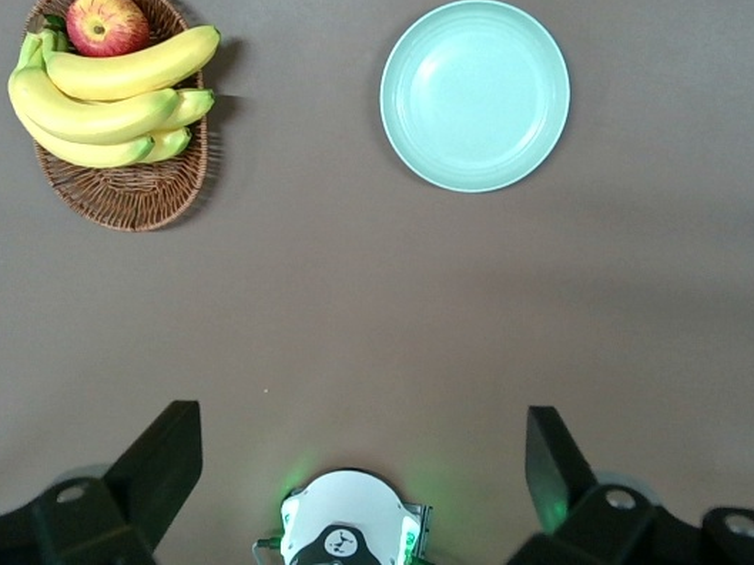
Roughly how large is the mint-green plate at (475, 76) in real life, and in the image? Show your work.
Actual size ≈ 19.8 cm
Edge pixels: (475, 0), (475, 191)
Size in the image = 191 - 0 = 191 px
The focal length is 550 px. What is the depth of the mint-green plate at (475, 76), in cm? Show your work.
Distance = focal length * actual size / size in the image = 550 * 19.8 / 191 = 57.0 cm
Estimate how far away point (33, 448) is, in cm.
76.2
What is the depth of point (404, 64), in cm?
59.1
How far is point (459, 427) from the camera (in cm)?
70.6
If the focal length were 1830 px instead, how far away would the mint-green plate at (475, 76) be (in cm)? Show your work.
Distance = focal length * actual size / size in the image = 1830 * 19.8 / 191 = 189.7 cm
